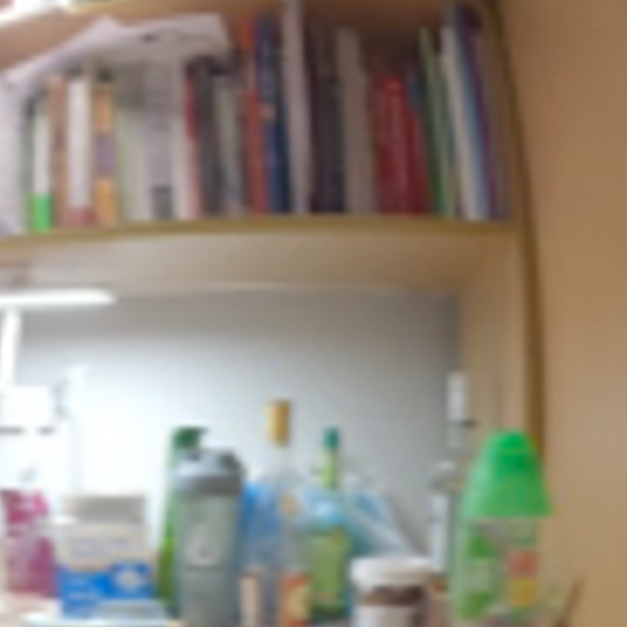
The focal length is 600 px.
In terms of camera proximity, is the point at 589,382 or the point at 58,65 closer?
the point at 589,382

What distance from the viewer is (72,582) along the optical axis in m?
0.648

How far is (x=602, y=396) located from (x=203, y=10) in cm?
65.5

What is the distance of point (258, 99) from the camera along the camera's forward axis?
692mm

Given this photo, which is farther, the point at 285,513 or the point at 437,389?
the point at 437,389

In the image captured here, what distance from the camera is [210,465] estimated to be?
66.4 cm

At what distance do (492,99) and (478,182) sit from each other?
0.395 ft

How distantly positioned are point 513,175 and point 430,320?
1.336 feet

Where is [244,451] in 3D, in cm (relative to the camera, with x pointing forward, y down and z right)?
(96.5, 22.3, -11.3)

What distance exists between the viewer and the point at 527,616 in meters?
0.280

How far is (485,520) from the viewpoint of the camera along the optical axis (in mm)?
303

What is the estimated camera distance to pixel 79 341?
3.266 ft

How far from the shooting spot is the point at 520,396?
62.2 centimetres

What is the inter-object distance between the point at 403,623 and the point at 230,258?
0.458 meters

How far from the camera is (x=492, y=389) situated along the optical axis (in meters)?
0.704

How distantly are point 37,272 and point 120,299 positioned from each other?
0.951 feet

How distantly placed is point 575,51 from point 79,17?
60.9 cm

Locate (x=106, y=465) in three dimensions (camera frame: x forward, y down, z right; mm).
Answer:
(950, 243, -349)

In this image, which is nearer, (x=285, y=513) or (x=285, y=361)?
(x=285, y=513)

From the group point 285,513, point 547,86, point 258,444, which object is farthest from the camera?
point 258,444

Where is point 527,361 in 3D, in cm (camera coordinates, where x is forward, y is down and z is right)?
(61.5, 4.3, 22.7)

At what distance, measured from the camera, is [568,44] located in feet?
1.689

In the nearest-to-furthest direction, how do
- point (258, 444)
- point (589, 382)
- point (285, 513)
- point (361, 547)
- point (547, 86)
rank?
point (589, 382) → point (547, 86) → point (285, 513) → point (361, 547) → point (258, 444)
